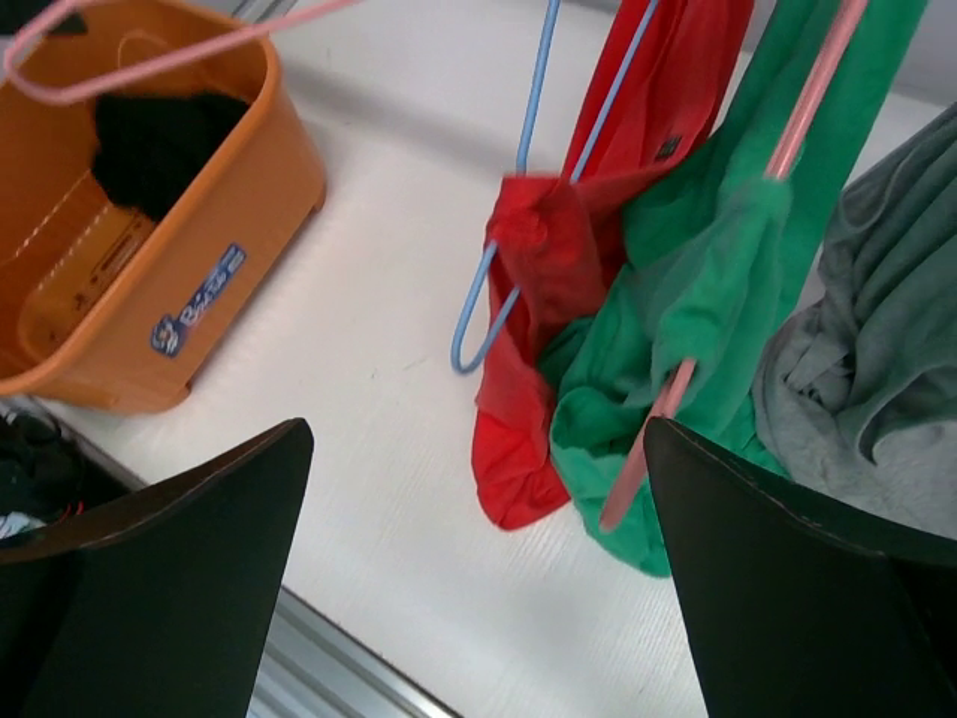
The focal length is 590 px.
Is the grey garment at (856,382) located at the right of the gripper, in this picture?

yes

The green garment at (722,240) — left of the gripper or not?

no

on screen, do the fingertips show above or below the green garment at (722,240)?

below

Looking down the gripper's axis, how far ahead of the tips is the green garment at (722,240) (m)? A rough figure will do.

~0.06 m

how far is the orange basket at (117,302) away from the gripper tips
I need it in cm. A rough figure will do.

~41 cm

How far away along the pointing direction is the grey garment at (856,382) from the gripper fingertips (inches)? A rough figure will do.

~7 in

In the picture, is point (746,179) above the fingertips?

yes

